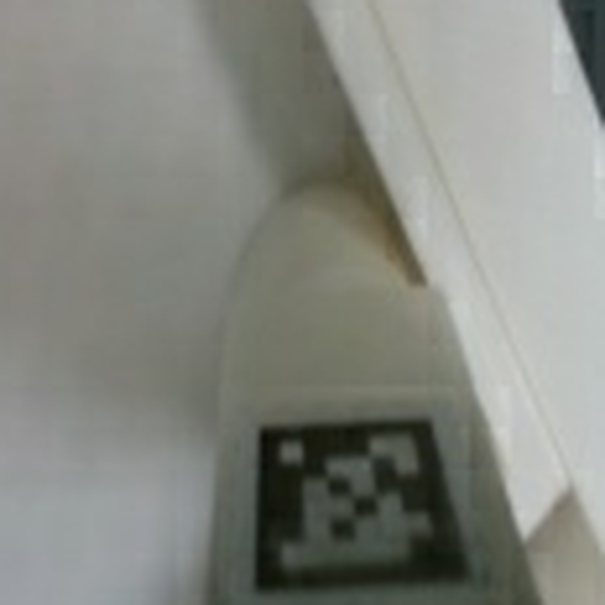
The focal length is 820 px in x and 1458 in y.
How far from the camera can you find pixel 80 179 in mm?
138

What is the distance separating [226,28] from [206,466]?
4.5 centimetres

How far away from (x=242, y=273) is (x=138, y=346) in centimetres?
2.2

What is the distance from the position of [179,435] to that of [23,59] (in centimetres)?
4.5

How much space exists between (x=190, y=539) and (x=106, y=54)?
0.052 m

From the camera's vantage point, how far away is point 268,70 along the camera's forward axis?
138 millimetres

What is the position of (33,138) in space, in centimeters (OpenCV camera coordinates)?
(-4.4, -1.5, 13.6)

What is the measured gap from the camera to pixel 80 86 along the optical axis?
0.135m

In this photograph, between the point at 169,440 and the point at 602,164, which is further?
the point at 169,440

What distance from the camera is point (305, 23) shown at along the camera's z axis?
0.137m

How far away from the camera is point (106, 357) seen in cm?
14.4

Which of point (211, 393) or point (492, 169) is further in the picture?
point (211, 393)

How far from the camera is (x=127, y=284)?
5.60 inches

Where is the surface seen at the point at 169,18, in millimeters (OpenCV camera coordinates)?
(-22, -26, 135)

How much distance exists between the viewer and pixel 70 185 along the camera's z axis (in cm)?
13.8

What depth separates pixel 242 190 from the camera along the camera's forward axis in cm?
14.1

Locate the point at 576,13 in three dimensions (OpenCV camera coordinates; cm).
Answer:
(4.8, -2.8, 14.3)

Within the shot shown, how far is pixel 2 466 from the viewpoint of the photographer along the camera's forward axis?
0.479 feet

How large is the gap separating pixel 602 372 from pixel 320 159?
0.050 meters

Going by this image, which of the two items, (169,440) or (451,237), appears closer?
(451,237)

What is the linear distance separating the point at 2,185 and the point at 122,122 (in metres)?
0.021
